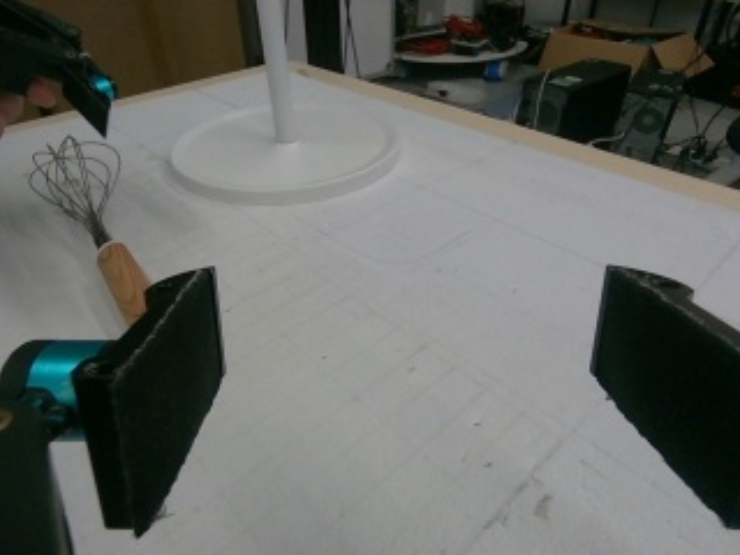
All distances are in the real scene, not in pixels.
Measured point to point, the point at (623, 139) and the point at (202, 505) are one hundred seventy-nine centimetres apart.
From the lens, the point at (431, 35) is about two hundred sixty centimetres away.
The Euclidean distance from the point at (630, 126) to the point at (616, 116) measures eight centimetres.
The depth of the point at (630, 126) is one hundred sixty-two centimetres.
